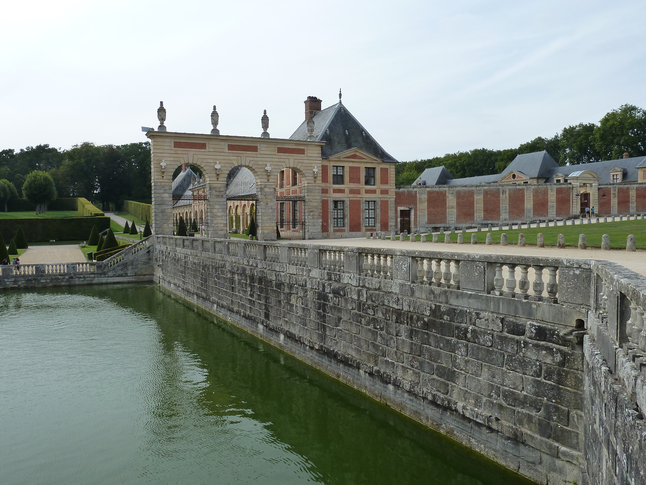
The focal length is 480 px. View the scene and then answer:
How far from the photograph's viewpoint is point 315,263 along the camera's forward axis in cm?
1013

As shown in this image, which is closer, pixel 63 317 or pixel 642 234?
pixel 63 317

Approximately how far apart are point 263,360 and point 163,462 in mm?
4434

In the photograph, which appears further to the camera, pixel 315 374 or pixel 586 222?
pixel 586 222

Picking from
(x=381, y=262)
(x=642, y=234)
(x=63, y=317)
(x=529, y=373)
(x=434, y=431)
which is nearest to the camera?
(x=529, y=373)

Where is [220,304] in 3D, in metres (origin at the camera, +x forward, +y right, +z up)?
(15.20, -3.28, -1.97)

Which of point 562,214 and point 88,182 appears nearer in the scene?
point 562,214

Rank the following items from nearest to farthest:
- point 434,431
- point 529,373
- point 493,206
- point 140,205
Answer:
point 529,373 < point 434,431 < point 493,206 < point 140,205

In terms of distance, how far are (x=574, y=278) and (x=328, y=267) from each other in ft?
17.2

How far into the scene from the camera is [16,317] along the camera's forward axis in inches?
599

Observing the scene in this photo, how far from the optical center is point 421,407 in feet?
23.9

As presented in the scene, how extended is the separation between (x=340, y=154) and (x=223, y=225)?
8889mm

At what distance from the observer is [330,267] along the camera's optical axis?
9.74m

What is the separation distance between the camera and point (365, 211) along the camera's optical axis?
31.8m

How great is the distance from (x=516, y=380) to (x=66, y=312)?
15213 mm

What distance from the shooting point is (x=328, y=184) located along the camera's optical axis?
3013cm

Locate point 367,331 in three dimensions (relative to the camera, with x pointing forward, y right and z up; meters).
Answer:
(8.47, 0.78, -1.57)

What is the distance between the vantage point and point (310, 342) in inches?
402

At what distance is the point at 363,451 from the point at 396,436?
1.84 feet

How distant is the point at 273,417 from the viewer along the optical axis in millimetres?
8197

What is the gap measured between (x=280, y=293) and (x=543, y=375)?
6.88 metres

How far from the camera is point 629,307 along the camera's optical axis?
383 centimetres

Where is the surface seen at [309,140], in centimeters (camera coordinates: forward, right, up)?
(2835, -82, 600)
